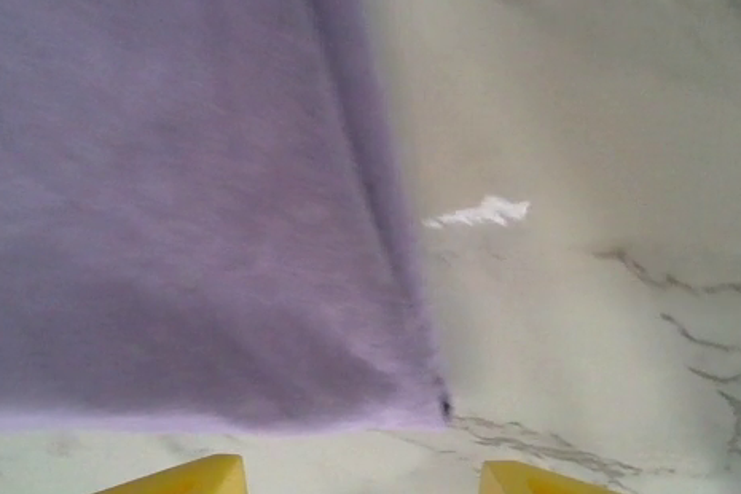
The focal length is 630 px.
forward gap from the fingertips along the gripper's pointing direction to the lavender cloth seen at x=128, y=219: 2.4 inches
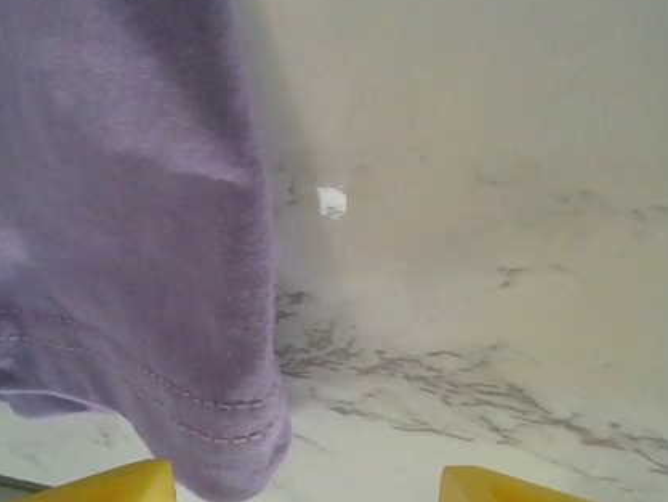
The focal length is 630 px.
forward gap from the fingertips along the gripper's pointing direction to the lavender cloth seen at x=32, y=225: 2.0 inches
